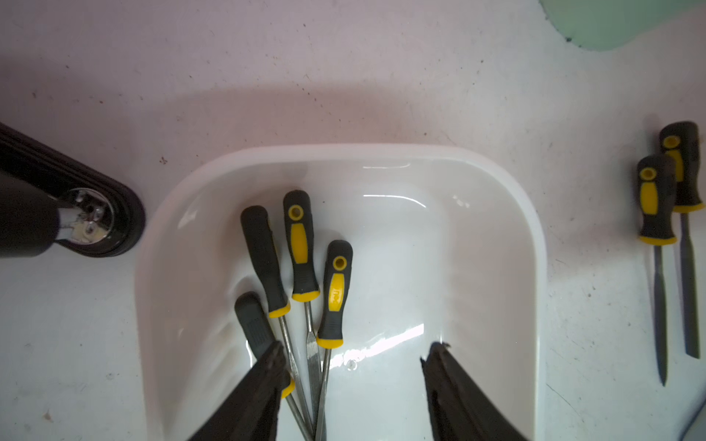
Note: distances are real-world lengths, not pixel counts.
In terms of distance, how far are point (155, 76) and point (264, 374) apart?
165 mm

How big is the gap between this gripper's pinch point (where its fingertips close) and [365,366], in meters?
0.09

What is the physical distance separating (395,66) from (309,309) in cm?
15.7

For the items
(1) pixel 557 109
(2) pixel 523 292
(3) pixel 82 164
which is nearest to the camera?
(2) pixel 523 292

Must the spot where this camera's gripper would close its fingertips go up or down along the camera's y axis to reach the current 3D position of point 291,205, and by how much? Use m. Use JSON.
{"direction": "up", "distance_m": 0.056}

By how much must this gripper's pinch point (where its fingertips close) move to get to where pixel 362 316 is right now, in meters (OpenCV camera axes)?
(0.005, 0.013, 0.071)

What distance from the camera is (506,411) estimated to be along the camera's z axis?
5.31 inches

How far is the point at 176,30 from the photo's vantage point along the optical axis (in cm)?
14.3

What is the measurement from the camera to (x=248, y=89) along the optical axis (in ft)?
0.49

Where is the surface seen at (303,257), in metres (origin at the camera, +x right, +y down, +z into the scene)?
(-0.030, 0.022, 0.146)

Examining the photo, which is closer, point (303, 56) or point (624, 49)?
point (303, 56)

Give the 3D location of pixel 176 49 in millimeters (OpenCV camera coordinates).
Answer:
(-104, -92, 144)

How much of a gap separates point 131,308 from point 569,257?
0.30 m

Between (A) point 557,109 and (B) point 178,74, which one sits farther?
(A) point 557,109

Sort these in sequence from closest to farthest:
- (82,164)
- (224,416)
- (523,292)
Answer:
(224,416) → (523,292) → (82,164)

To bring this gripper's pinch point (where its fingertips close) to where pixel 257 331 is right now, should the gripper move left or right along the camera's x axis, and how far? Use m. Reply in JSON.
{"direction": "left", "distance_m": 0.057}

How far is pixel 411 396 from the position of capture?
17.4cm

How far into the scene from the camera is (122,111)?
0.14 metres

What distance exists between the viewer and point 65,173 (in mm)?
133

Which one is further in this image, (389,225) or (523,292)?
(389,225)

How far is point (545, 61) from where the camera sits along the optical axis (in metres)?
0.17

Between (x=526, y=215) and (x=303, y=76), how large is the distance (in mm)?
141

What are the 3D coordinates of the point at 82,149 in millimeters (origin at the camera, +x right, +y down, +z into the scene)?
(-155, -36, 140)

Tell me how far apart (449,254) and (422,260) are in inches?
0.70

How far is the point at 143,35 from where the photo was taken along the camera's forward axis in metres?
0.14

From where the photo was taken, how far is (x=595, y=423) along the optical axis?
0.641ft

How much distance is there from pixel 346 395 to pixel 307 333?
0.05 meters
